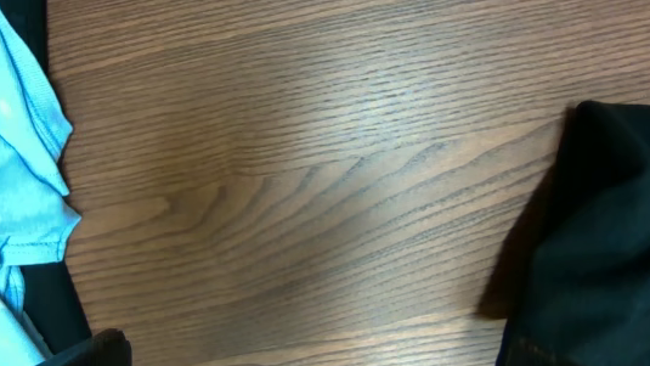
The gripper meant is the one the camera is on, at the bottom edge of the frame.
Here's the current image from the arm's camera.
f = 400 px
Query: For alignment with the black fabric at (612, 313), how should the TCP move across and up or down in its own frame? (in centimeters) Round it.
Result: Move 18 cm to the right and 9 cm down.
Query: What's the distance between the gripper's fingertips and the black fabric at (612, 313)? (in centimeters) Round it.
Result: Close to 24 cm.
